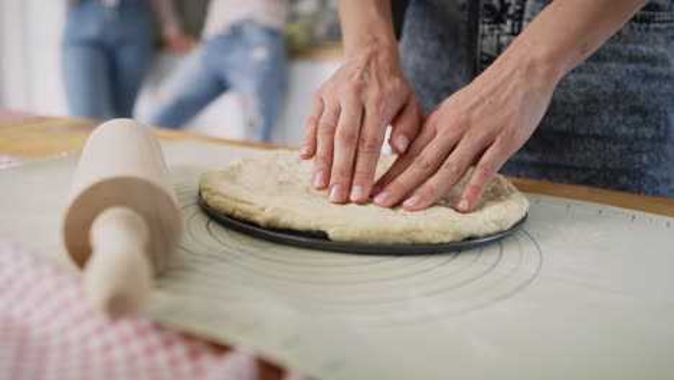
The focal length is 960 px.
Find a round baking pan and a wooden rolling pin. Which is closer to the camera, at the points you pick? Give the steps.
Round baking pan: pixel (350, 248), depth ≈ 79.8 cm
Wooden rolling pin: pixel (121, 216), depth ≈ 67.9 cm
Compare the depths: 67.9 < 79.8
Closer to the camera: wooden rolling pin
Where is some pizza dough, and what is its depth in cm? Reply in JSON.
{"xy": [357, 223], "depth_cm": 80.1}
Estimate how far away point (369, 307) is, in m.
0.70
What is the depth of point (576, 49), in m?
0.92
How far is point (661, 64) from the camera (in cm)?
109.3
